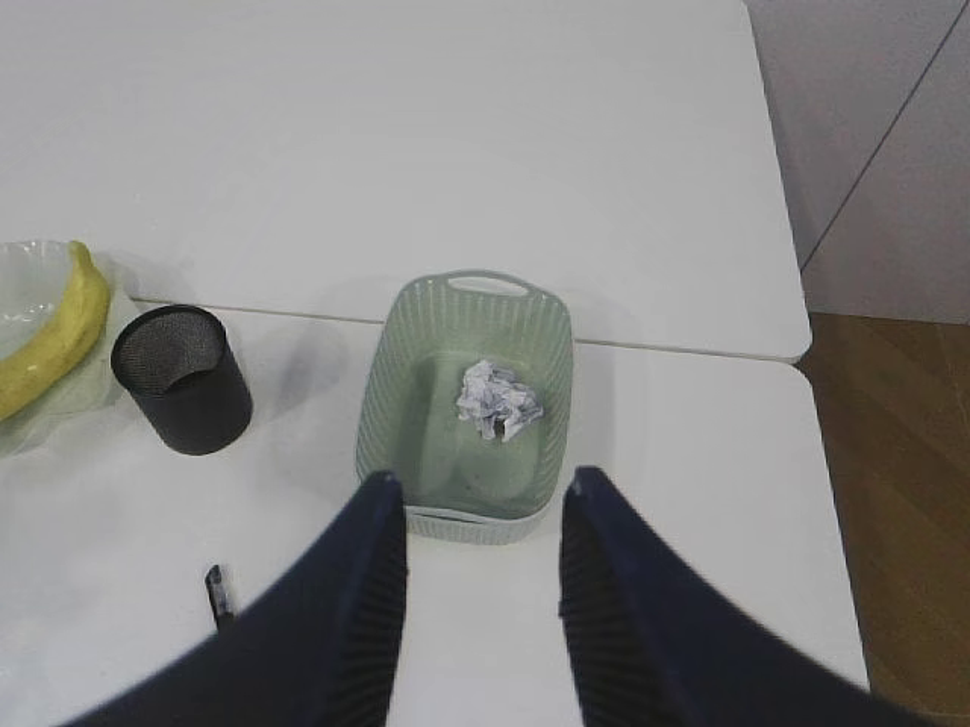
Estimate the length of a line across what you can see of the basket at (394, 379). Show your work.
Physical size: about 22.2 cm
Edges: (446, 538), (488, 272)
Size in the image = sqrt((488 - 446)^2 + (538 - 272)^2) = 269 px
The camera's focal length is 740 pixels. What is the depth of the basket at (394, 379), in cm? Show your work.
Depth = focal length * physical size / size in the image = 740 * 22.2 / 269 = 61.1 cm
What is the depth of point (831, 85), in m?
1.128
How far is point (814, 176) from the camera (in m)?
1.277
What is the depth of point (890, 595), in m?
1.246
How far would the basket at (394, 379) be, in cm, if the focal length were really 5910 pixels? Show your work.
Depth = focal length * physical size / size in the image = 5910 * 22.2 / 269 = 487.7 cm
